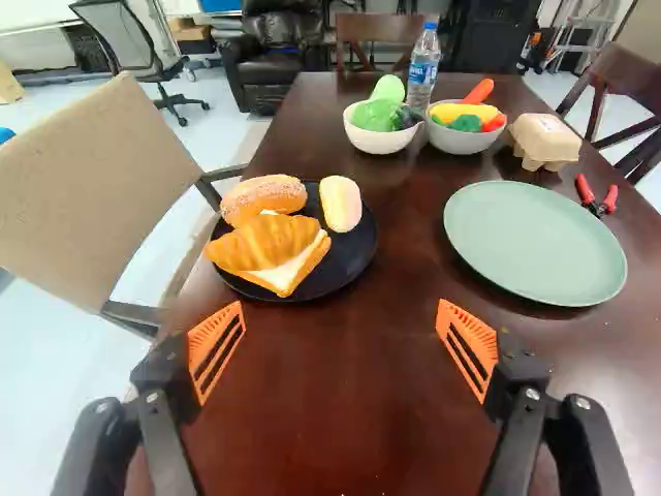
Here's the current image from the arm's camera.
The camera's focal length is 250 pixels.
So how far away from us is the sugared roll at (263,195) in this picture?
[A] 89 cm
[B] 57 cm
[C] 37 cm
C
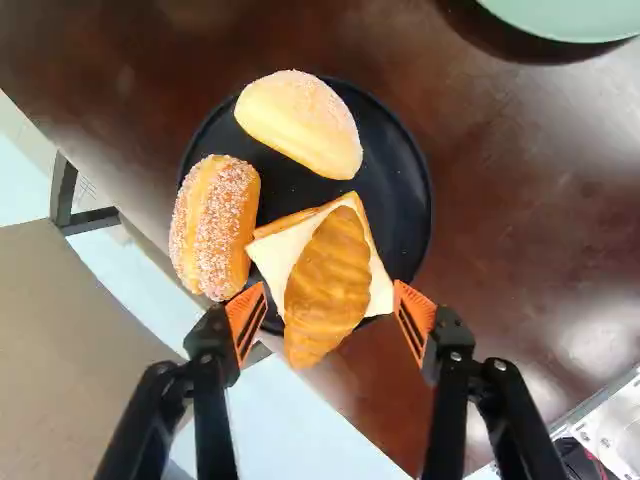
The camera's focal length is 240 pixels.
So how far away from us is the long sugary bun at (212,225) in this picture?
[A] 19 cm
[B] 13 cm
A
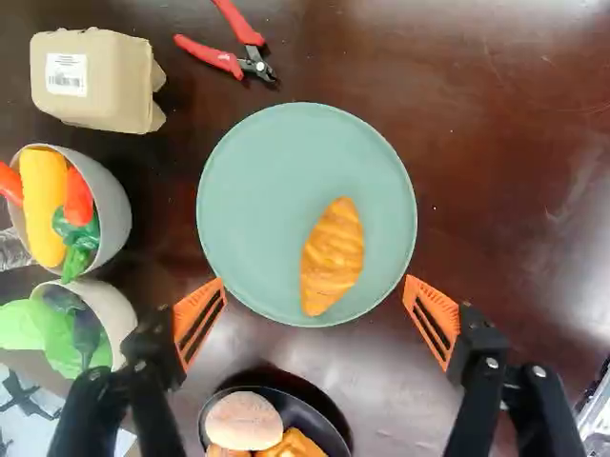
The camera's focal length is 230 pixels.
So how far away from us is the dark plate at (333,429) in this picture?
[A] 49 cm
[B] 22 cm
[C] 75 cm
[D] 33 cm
D
